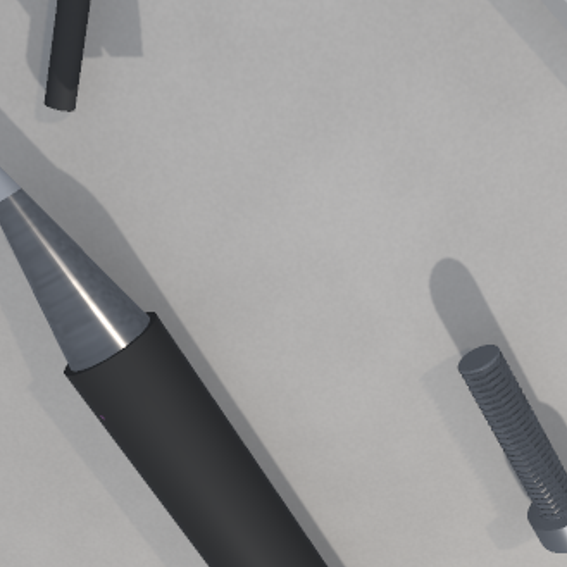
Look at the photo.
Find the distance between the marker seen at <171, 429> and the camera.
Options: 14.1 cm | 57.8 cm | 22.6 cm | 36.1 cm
14.1 cm
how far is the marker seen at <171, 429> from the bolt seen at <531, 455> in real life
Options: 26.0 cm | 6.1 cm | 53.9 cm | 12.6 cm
6.1 cm
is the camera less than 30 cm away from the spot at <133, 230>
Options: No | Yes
Yes
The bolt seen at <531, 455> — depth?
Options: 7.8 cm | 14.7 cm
14.7 cm
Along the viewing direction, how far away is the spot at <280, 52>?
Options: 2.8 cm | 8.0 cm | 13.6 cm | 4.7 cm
13.6 cm
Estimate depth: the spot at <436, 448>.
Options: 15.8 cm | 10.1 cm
15.8 cm
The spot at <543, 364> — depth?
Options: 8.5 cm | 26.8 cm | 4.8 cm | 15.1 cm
15.1 cm
